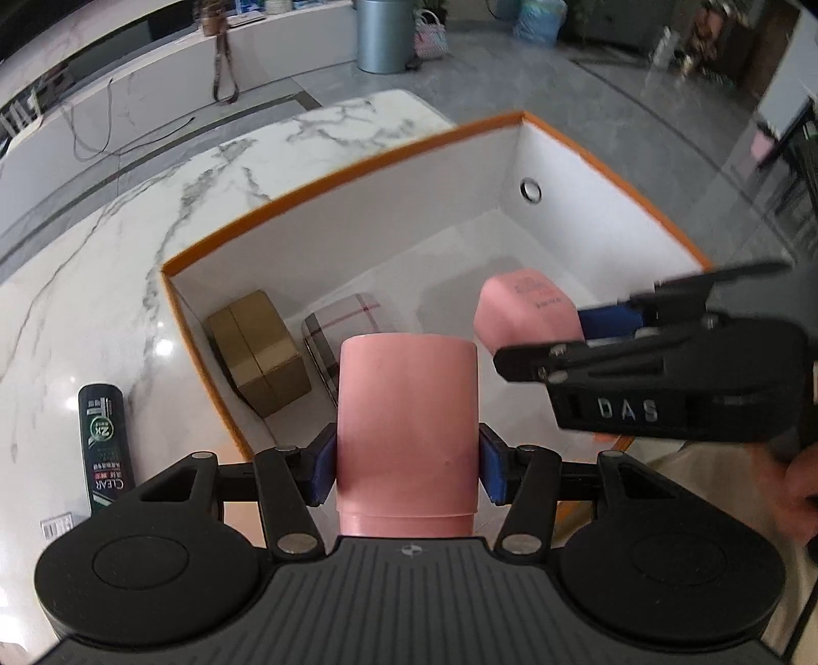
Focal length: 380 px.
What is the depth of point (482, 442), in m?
0.124
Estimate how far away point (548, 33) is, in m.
1.682
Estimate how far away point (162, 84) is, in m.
1.003
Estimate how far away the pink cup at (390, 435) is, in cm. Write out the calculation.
Actual span ~ 4.6 cm
Endpoints: (337, 435), (478, 435)
Apparent span = 478 - 337 = 141 px
Depth = focal length * actual span / apparent span = 380 * 4.6 / 141 = 12.4 cm
